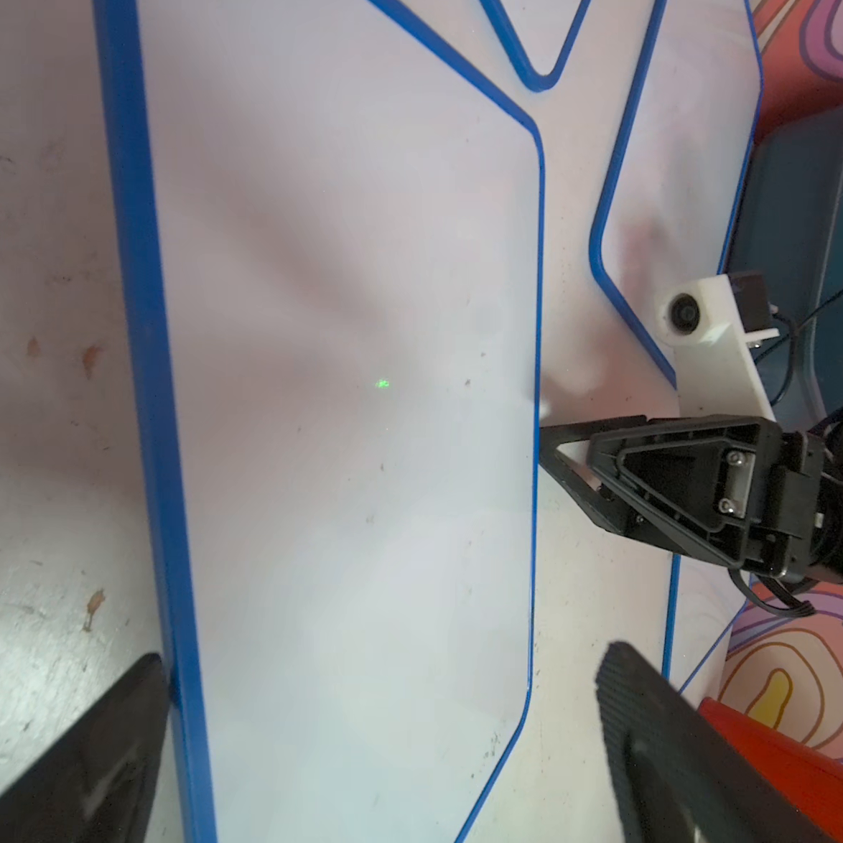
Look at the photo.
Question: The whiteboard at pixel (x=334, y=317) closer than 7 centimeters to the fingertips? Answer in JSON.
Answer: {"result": false}

